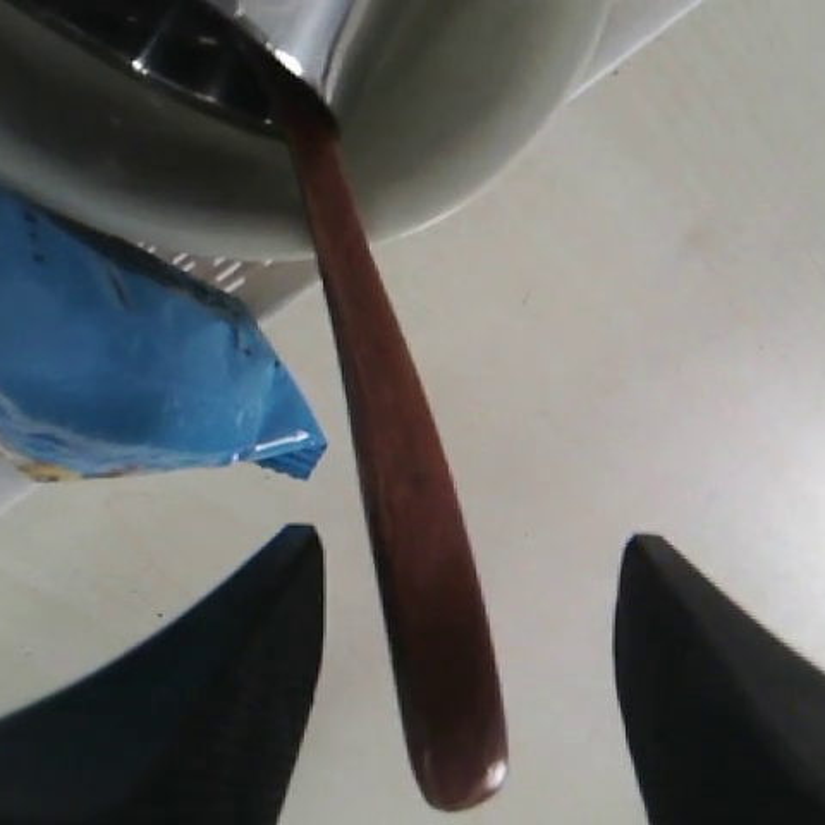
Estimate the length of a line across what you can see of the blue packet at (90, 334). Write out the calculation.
Actual size ≈ 3.4 cm
Endpoints: (25, 459), (135, 249)
Size in pixels = sqrt((135 - 25)^2 + (459 - 249)^2) = 237 px
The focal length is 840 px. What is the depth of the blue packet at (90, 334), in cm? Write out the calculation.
Depth = focal length * actual size / size in pixels = 840 * 3.4 / 237 = 12.1 cm
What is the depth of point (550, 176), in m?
0.253
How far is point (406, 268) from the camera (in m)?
0.254
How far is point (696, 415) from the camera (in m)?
0.315
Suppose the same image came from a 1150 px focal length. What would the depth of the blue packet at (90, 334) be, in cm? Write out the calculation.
Depth = focal length * actual size / size in pixels = 1150 * 3.4 / 237 = 16.5 cm
